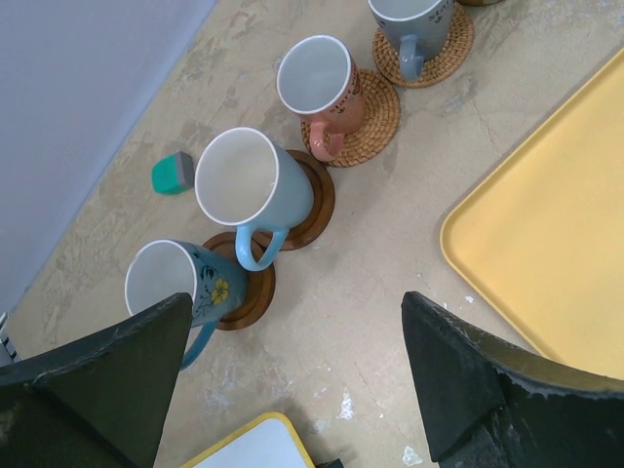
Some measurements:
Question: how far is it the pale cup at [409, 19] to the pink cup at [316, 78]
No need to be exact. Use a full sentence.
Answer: The direct distance between the pale cup at [409, 19] and the pink cup at [316, 78] works out to 10 centimeters.

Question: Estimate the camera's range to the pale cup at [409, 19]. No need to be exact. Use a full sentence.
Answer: In this image, the depth of the pale cup at [409, 19] is roughly 29 centimeters.

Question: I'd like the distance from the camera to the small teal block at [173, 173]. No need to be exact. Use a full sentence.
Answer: The z-distance from the camera to the small teal block at [173, 173] is 46 centimeters.

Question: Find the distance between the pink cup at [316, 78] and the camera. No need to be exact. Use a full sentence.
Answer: Looking through the camera, the pink cup at [316, 78] is about 35 centimeters away.

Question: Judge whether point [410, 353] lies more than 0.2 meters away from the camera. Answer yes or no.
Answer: No.

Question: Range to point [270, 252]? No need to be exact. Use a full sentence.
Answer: Point [270, 252] appears at a camera distance of 35 centimeters.

